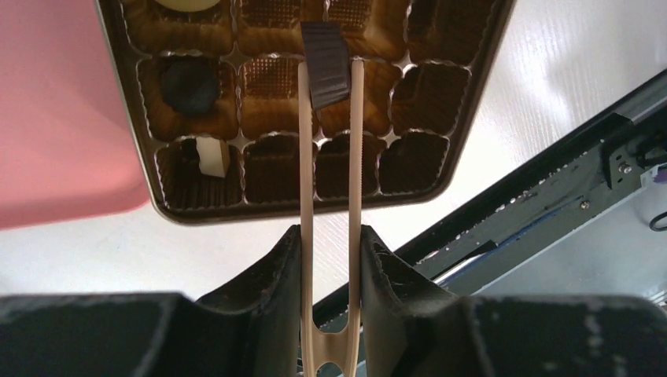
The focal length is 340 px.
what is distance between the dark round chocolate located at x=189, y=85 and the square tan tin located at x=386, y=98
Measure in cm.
About 10.8 cm.
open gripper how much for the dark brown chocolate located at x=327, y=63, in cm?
About 1.5 cm.
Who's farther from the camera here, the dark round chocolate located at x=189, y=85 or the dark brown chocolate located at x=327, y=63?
The dark round chocolate.
